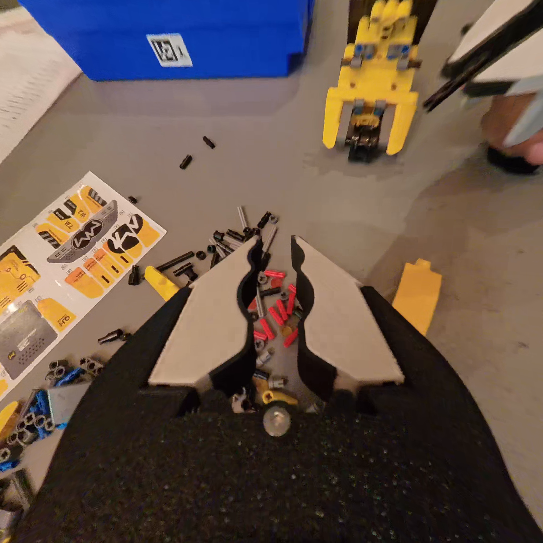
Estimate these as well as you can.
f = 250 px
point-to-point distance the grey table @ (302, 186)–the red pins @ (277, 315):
5 inches
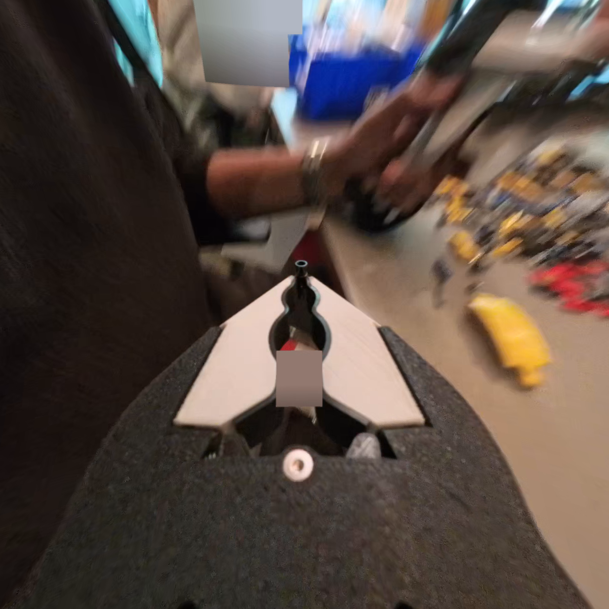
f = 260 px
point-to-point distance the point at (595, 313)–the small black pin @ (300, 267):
9 inches
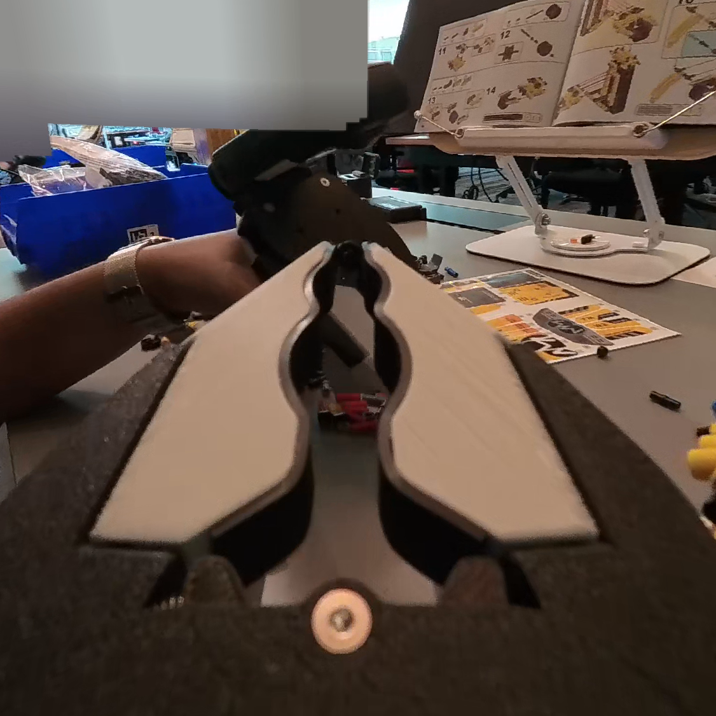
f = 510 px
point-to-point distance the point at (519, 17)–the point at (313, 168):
15 inches
